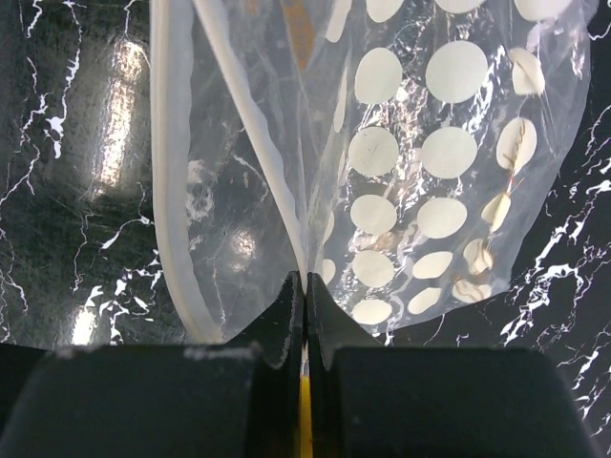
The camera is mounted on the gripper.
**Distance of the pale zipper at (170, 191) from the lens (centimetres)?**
around 25.5 centimetres

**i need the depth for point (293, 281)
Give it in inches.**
around 5.2 inches

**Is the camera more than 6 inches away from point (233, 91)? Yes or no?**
yes

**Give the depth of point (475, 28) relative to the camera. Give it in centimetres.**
around 22.2 centimetres

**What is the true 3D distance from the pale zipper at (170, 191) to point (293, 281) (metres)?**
around 0.158 metres

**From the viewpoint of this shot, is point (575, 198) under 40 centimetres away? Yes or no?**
yes

